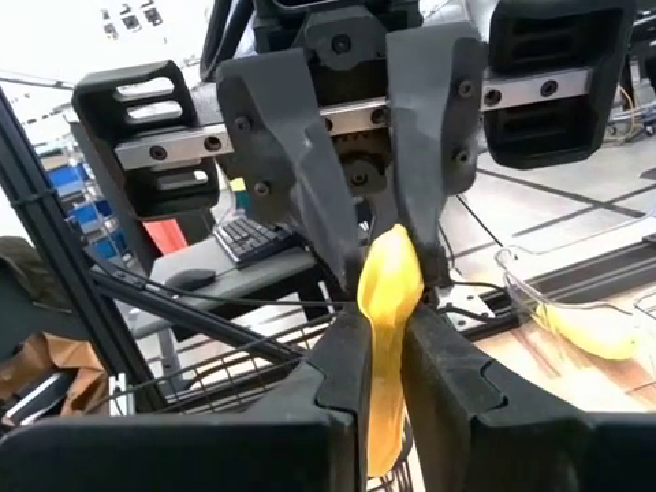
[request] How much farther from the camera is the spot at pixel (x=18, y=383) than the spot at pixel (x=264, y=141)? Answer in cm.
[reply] 101.4
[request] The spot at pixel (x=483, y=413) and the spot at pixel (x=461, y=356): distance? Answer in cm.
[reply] 1.7
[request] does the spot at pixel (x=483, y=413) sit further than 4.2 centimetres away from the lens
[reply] yes
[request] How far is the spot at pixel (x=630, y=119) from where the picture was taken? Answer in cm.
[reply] 425.7
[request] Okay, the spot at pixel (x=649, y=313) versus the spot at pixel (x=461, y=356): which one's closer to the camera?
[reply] spot at pixel (x=461, y=356)
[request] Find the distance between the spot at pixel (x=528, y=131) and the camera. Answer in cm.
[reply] 18.3
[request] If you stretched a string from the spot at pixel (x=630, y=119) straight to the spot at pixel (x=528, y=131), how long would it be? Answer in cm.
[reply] 514.7
